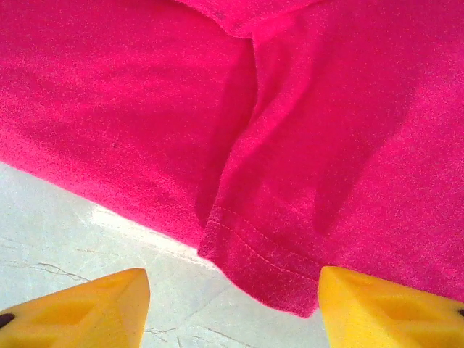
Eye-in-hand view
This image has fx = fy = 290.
1. I need to know whether the cloth seen at (283, 135) is less than 0.04 metres from the hand's fingertips. True or false?
False
